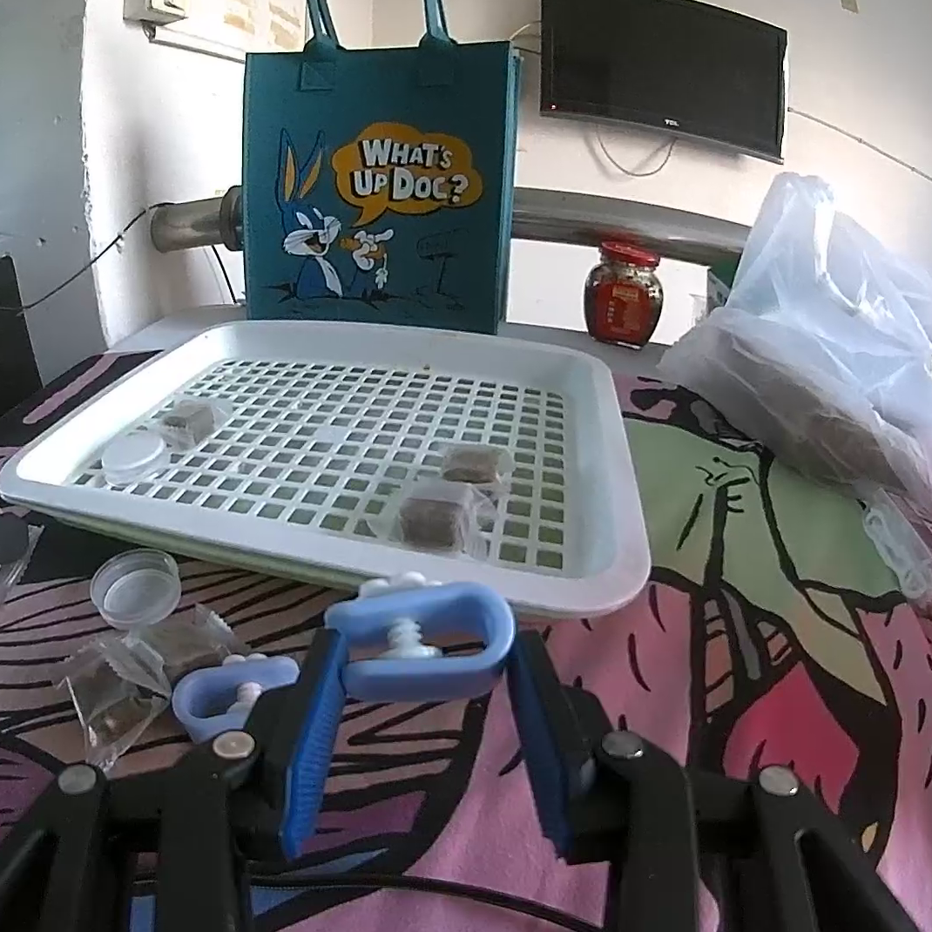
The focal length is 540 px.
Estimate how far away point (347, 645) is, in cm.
11.0
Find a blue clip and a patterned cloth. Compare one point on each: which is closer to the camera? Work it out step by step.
Blue clip: at (413, 672), depth ≈ 10.5 cm
Patterned cloth: at (771, 641), depth ≈ 18.8 cm
Compare the depths: 10.5 < 18.8
Closer: blue clip
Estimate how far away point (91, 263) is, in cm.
44.5
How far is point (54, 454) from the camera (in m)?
0.250
